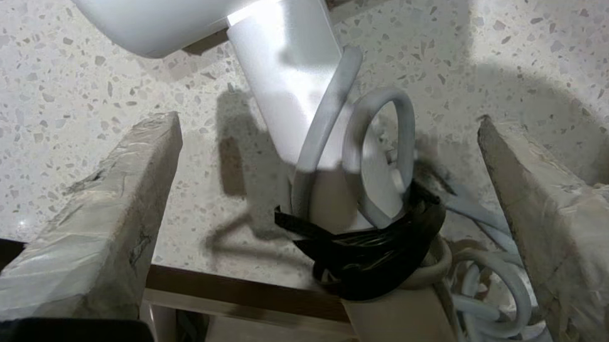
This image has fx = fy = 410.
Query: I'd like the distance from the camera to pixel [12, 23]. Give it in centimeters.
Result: The camera sees pixel [12, 23] at a depth of 18 centimeters.
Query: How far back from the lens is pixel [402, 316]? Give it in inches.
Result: The depth of pixel [402, 316] is 6 inches.
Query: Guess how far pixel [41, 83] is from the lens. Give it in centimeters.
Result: Measured from the camera, pixel [41, 83] is 19 centimeters away.
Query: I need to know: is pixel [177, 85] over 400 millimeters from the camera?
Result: No.
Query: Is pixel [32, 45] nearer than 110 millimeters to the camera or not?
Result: No.
